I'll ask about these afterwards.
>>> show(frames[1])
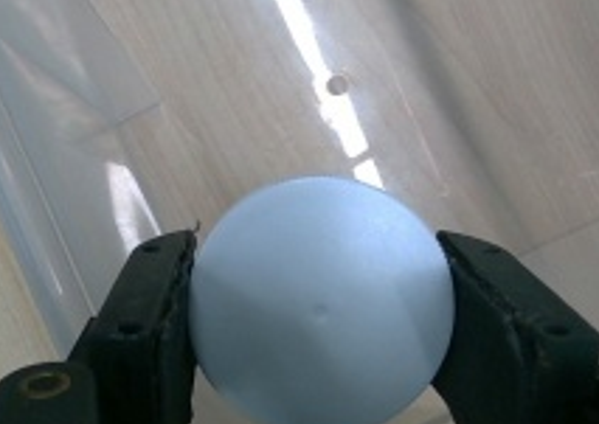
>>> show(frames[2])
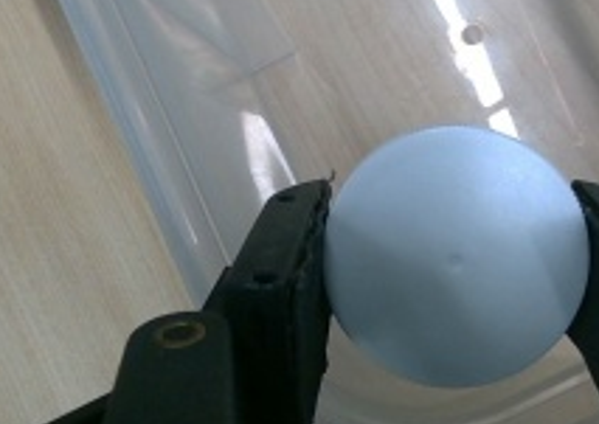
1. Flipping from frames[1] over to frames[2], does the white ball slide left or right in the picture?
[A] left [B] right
B
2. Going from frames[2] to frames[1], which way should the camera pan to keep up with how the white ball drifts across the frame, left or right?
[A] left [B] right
A
